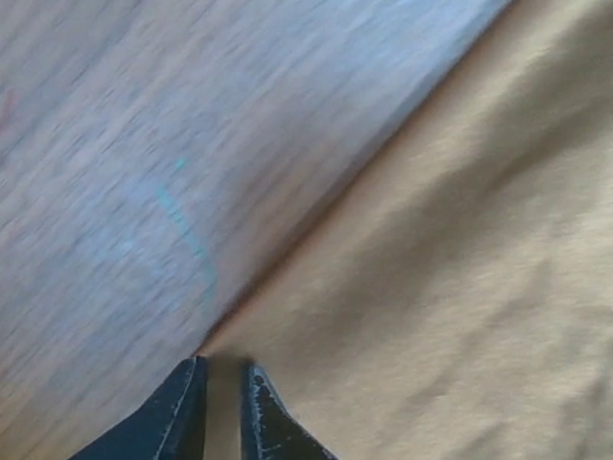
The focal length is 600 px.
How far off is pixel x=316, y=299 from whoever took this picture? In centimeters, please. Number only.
15.0

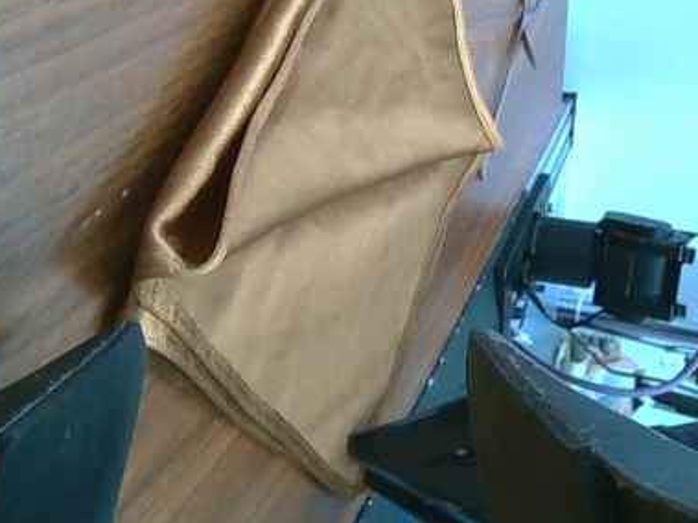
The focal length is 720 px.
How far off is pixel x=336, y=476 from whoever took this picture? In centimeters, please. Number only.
33.8

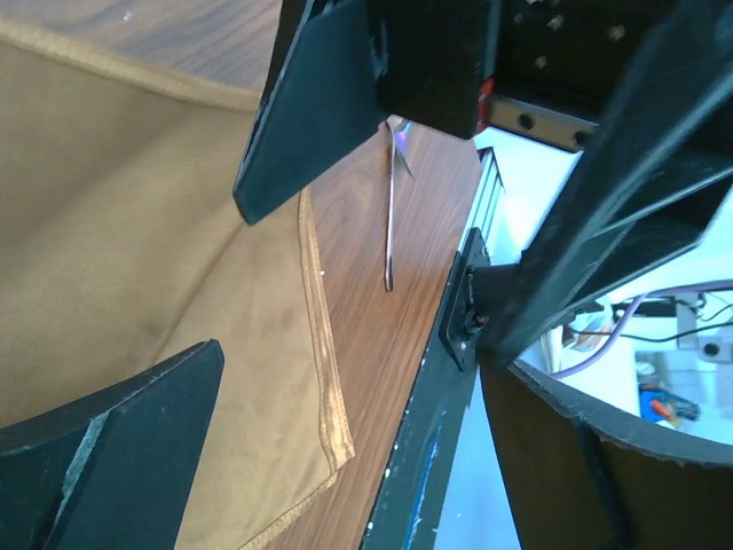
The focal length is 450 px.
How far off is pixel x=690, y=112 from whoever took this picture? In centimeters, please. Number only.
8.1

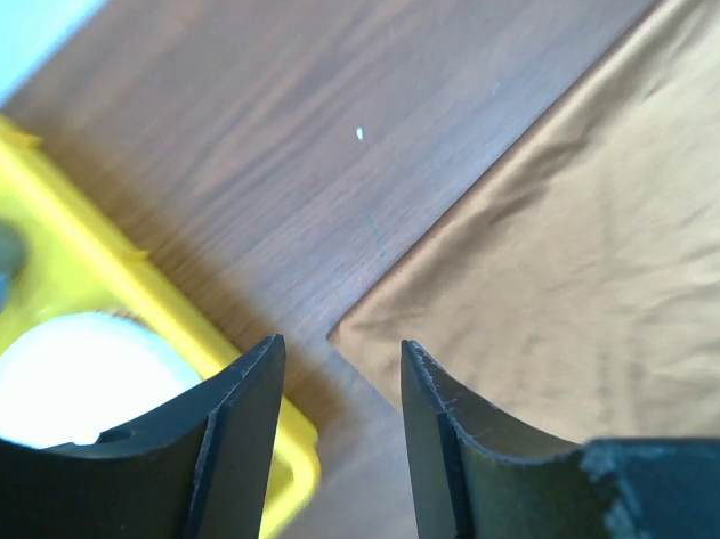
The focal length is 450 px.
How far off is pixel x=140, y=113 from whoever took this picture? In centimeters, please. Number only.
31.8

